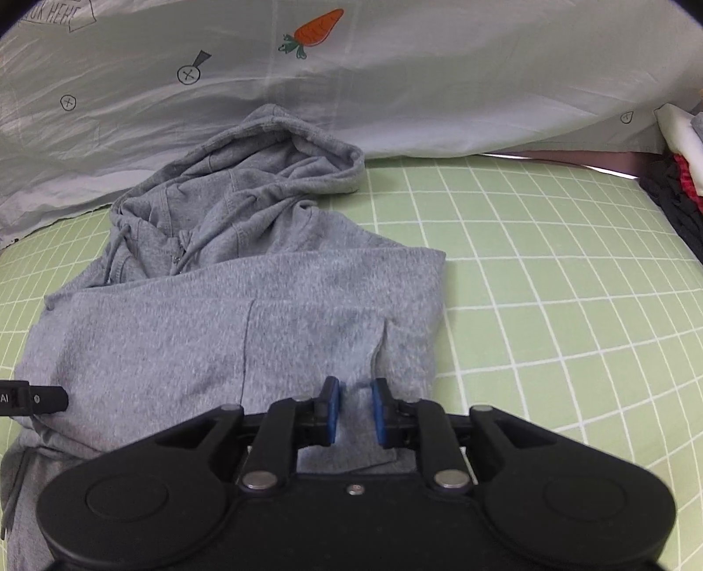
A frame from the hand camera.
[INFO] distance from camera to the spot at (358, 74) (metres): 0.273
[INFO] nearest pick (the spot at (159, 149), the spot at (316, 417)): spot at (316, 417)
[INFO] the spot at (144, 190) depth from viewpoint (metres): 0.308
[INFO] the spot at (478, 97) z-depth (metres): 0.284
